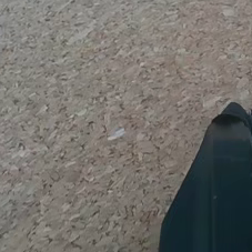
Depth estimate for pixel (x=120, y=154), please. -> 11.0 cm
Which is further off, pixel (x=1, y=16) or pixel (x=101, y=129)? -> Pixel (x=1, y=16)
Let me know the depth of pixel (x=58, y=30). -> 14.3 cm
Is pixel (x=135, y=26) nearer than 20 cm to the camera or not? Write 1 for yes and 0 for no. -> 1
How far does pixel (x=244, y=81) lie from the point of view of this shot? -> 11.5 cm
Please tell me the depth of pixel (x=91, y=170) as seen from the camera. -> 10.9 cm
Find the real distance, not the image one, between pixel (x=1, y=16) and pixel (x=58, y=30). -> 2.3 cm
